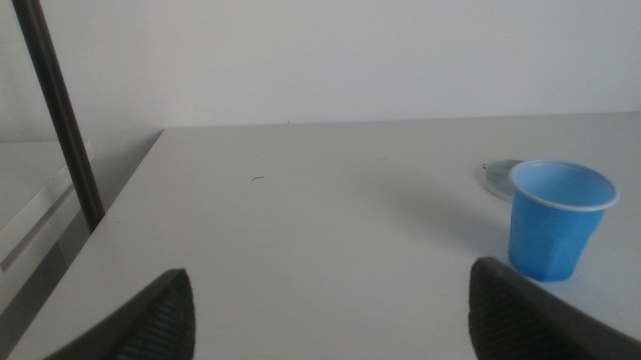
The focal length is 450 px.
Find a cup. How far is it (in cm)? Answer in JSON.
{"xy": [556, 220], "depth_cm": 31.5}
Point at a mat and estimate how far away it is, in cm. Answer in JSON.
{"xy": [498, 178], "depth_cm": 48.9}
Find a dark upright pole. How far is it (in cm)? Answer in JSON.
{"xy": [60, 111], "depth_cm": 40.0}
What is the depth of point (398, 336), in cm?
30.7
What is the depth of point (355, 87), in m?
0.621
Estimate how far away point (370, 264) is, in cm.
37.3
